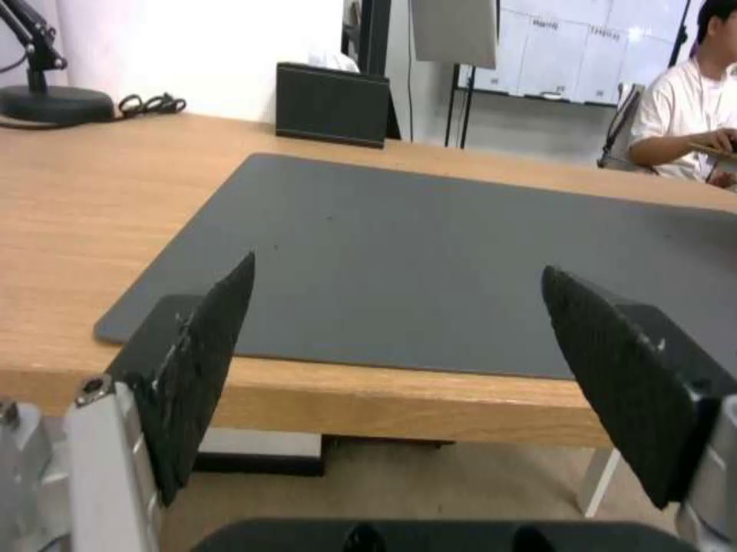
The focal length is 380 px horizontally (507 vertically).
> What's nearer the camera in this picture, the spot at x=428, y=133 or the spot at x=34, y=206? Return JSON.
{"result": "spot at x=34, y=206"}
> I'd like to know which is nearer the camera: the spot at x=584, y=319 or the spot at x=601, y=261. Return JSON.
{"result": "spot at x=584, y=319"}
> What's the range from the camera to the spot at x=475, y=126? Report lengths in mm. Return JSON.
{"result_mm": 3030}
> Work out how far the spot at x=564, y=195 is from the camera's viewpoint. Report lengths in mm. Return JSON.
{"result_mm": 594}
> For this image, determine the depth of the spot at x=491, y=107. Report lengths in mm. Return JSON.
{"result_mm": 2996}
